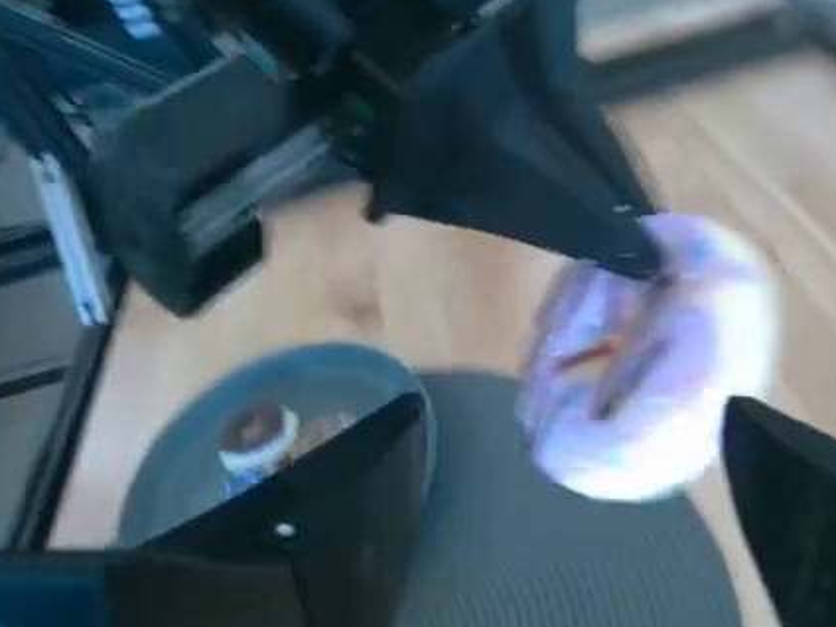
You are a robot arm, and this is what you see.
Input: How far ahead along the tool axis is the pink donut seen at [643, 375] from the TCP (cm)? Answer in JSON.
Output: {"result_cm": 5.0}
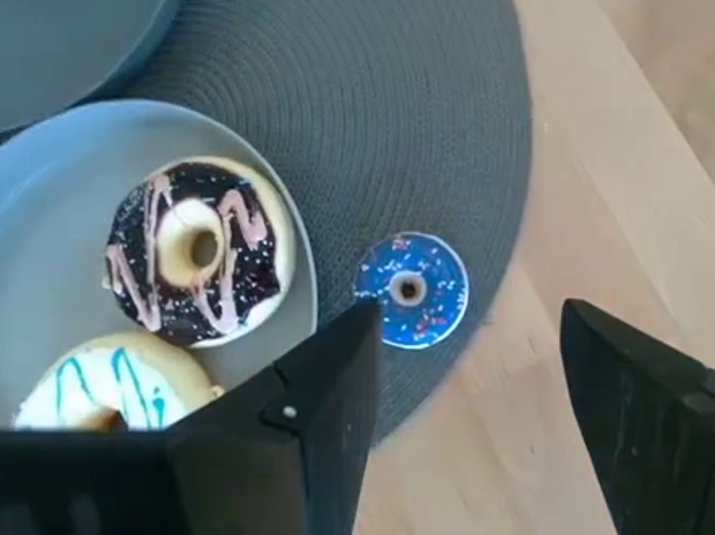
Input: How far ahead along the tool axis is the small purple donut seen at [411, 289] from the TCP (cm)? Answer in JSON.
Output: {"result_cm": 11.0}
